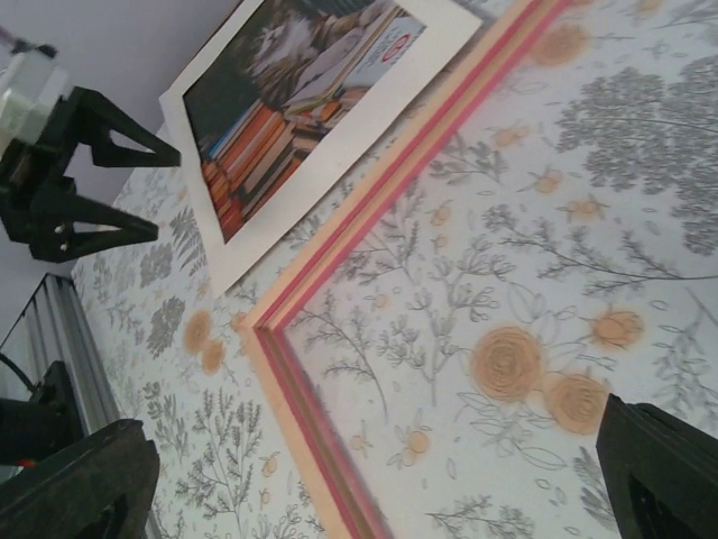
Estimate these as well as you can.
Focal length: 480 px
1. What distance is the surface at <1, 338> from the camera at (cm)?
The camera is 74.5 cm from the surface at <1, 338>.
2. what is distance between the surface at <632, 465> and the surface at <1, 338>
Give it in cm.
approx 89.4 cm
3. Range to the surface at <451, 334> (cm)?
I'd say 27.6 cm.
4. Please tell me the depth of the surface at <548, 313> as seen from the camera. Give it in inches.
It's about 9.7 in away.
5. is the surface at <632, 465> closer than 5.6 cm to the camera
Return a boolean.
False
